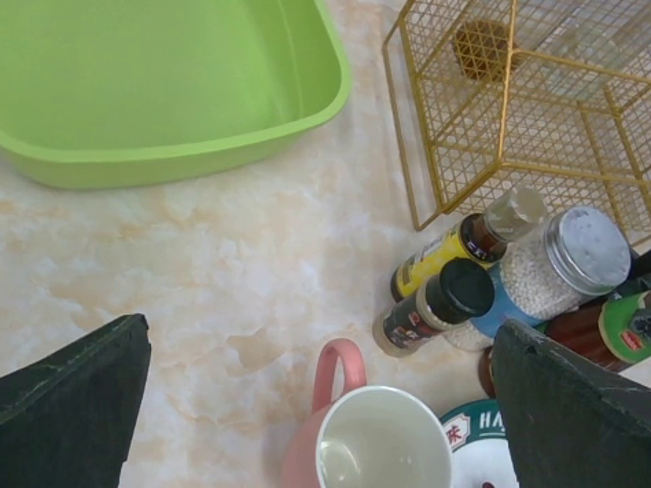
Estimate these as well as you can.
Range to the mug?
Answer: Looks like 38.7 cm.
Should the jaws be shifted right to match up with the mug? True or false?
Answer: True.
